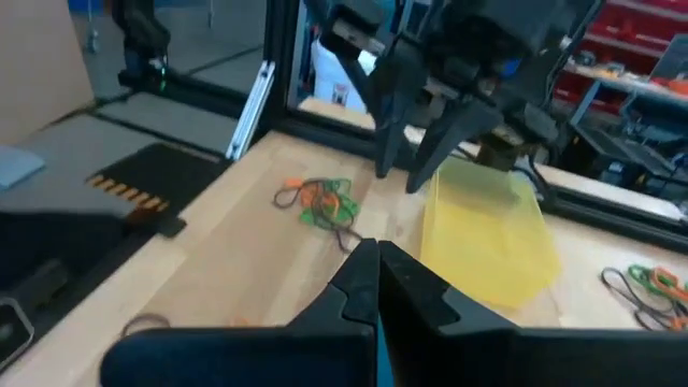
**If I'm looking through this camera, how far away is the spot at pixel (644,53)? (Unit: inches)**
117 inches

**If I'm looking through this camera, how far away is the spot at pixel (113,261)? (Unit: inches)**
12 inches

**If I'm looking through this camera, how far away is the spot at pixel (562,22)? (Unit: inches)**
8 inches

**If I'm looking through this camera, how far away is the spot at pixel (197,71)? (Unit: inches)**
114 inches

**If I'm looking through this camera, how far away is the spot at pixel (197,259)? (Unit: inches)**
13 inches

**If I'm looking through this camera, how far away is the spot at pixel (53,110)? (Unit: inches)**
77 inches

